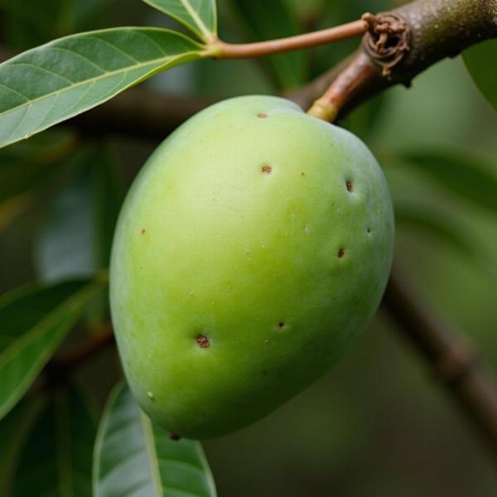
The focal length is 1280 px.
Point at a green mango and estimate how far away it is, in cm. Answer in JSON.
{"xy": [244, 262], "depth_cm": 34.8}
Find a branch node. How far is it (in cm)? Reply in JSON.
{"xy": [387, 40], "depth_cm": 38.6}
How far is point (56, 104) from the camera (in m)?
0.378
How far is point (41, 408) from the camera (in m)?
0.522
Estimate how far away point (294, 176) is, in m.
0.355
